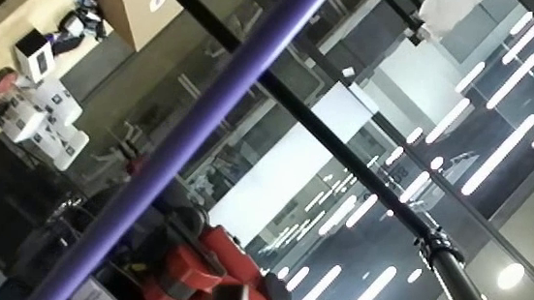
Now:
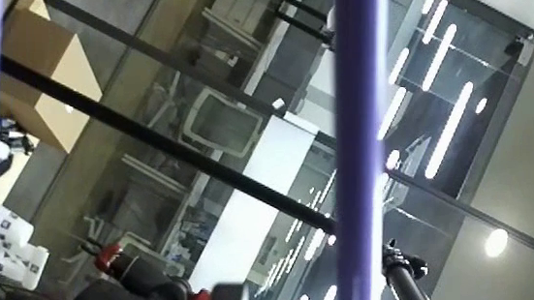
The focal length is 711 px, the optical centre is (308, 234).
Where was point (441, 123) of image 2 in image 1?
[494, 144]
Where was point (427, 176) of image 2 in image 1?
[464, 191]
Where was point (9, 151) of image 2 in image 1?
[82, 30]
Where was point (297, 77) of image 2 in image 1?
[370, 55]
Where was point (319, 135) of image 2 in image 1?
[377, 116]
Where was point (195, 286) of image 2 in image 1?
[213, 220]
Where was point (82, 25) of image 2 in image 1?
out of view
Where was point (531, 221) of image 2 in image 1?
out of view
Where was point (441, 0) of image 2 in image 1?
out of view
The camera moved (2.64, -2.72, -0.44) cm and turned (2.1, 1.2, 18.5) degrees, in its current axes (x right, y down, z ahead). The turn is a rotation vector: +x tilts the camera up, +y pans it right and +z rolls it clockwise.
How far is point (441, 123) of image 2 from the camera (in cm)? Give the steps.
In image 1: (494, 144)
Lens distortion: small
Corrected for the turn = (494, 144) rotated by (-2.1, -1.2, -18.5) degrees = (444, 119)
Disparity in y = 119 - 123 = -4 px, too small to triangulate
Depth: about 371.4 cm
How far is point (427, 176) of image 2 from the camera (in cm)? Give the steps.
In image 1: (464, 191)
Lens distortion: small
Corrected for the turn = (464, 191) rotated by (-2.1, -1.2, -18.5) degrees = (431, 172)
Disparity in x = 431 - 427 = 4 px, too small to triangulate
Depth: about 368.8 cm
